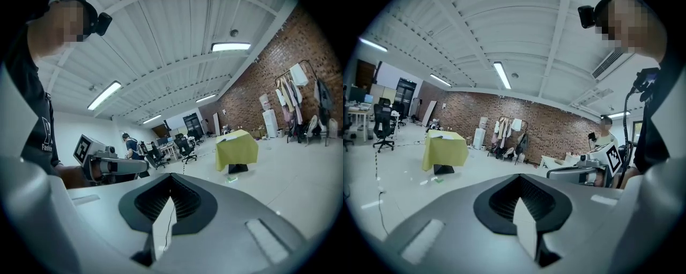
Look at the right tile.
### How much distance separates the camera from the book near 446,136 (feet)? A rough figure will do.
4

### Is the spot at 577,111 nearer the camera than the spot at 575,182 is?
no

### Please tell me the depth of the spot at 510,82 as seen from the camera. Give it in feet. A rough figure will do.
9

### Depth of the spot at 579,150 from the viewer (feet)? A rough figure will do.
9

### the spot at 502,145 vs the spot at 488,99, which is further away
spot at 488,99

### Quick one: depth of the spot at 560,116 (feet)? A rough figure will do.
10

### Give an estimate of the distance between the spot at 577,111 and the book near 446,136. Give it in feet. A rough figure will do.
14

